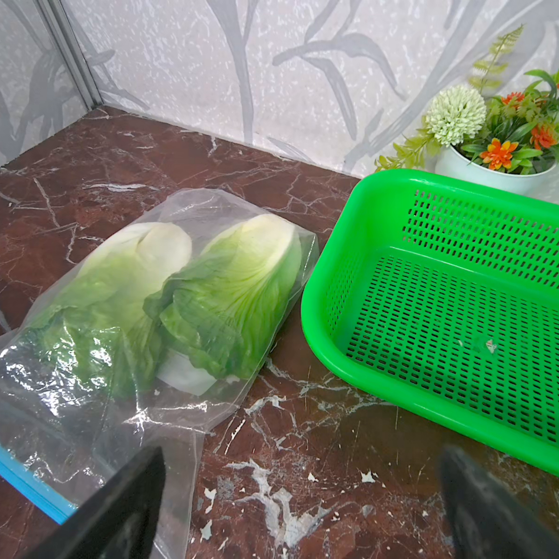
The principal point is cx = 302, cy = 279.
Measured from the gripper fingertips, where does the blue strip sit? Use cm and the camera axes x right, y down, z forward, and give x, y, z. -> -19.5, 8.7, 13.2
